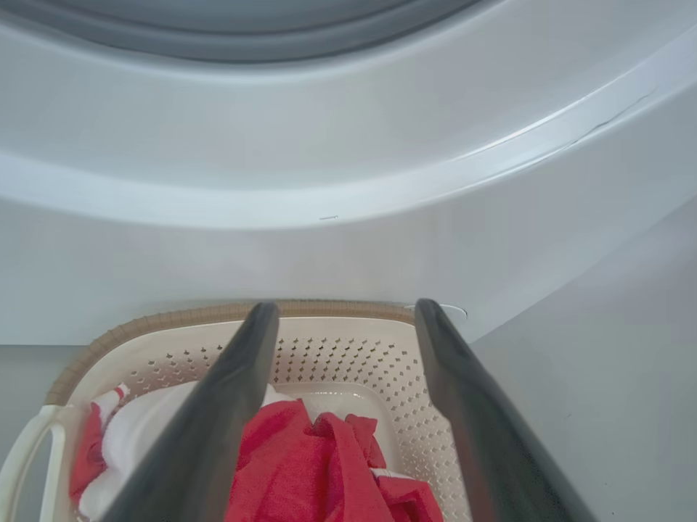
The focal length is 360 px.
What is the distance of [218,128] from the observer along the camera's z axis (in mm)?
177

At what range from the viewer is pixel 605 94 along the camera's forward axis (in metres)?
0.172

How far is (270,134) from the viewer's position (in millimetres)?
182

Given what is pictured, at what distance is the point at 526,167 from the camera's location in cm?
20.4

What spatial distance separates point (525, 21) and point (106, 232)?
9.28 inches

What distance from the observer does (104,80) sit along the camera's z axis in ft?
0.496

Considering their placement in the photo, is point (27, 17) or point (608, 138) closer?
point (27, 17)

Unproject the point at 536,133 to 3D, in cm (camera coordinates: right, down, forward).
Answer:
(9.8, -6.6, 18.6)

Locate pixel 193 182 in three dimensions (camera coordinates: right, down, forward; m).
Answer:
(-0.084, -0.043, 0.195)

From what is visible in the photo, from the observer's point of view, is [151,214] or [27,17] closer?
[27,17]

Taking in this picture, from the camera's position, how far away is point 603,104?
17.6 centimetres

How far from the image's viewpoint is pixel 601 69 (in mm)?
164

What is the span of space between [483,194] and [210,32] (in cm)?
16.5

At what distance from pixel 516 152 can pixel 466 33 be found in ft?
0.233

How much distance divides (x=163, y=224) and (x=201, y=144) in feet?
0.180

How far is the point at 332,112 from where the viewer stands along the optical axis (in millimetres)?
175
